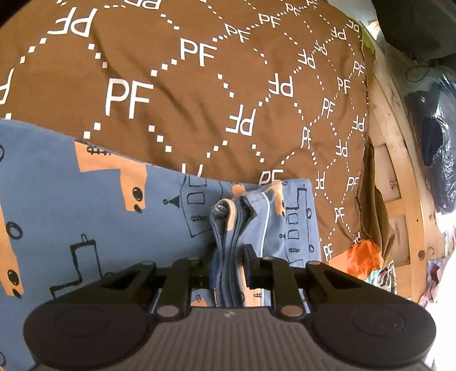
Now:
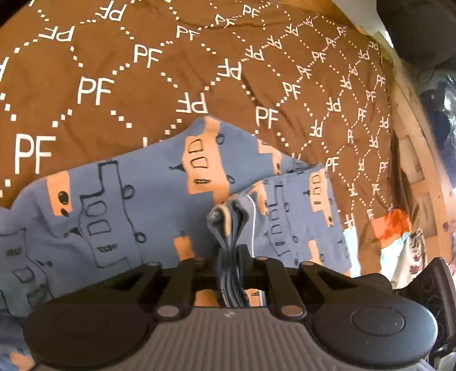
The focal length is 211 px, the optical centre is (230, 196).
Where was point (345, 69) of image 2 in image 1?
[310, 44]
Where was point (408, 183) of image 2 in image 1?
[383, 204]
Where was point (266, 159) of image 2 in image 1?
[98, 183]
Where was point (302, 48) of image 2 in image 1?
[243, 7]
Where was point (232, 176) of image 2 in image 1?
[16, 223]
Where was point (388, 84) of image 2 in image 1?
[368, 76]
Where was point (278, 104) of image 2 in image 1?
[155, 72]
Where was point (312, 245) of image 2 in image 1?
hidden
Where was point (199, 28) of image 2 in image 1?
out of view
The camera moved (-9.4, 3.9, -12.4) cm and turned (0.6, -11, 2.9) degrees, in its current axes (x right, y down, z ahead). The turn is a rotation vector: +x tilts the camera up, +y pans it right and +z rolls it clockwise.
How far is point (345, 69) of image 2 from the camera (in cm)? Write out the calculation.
Same point in image 1: (310, 44)
Lens distortion: too large to triangulate
Estimated depth ~ 33.0 cm
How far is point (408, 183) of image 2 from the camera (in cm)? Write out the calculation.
Same point in image 1: (383, 204)
Lens distortion: too large to triangulate
Estimated depth ~ 40.1 cm
